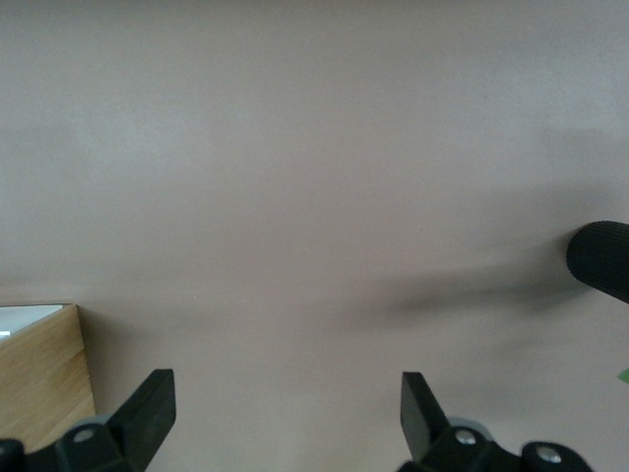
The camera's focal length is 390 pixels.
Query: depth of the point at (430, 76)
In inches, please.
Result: It's about 20.5 in away.
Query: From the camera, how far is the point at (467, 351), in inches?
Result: Estimated at 23.2 in.
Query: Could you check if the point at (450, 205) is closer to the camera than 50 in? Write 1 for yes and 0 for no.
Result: 1
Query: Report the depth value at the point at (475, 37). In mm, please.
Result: About 507 mm from the camera.
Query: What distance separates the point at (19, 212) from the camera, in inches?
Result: 23.1 in.
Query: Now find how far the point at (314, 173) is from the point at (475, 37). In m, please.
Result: About 0.279 m.
